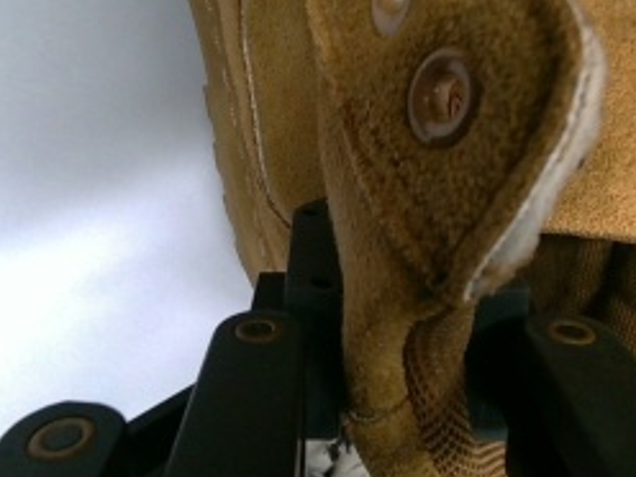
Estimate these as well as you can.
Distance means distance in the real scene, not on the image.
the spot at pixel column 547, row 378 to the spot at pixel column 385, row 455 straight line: 2.7 centimetres
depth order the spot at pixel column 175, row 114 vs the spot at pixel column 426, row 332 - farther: the spot at pixel column 175, row 114
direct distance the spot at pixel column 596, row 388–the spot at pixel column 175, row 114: 15.8 centimetres
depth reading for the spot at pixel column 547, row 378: 6.6 centimetres
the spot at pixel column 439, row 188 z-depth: 6.0 centimetres
